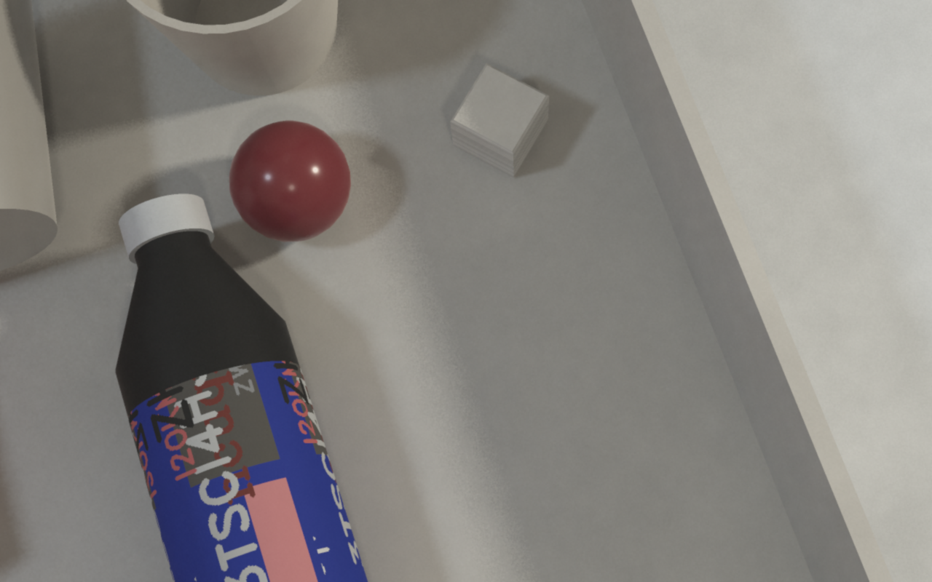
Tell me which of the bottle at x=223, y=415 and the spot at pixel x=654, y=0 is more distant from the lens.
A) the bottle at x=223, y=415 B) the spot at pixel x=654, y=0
B
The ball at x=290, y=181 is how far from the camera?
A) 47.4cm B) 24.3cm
A
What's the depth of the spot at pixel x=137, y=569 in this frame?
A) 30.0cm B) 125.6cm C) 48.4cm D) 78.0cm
C
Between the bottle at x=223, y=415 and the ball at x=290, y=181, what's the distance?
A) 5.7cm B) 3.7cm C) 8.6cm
C
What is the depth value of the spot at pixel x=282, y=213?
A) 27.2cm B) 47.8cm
B
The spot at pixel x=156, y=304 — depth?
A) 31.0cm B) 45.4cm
B
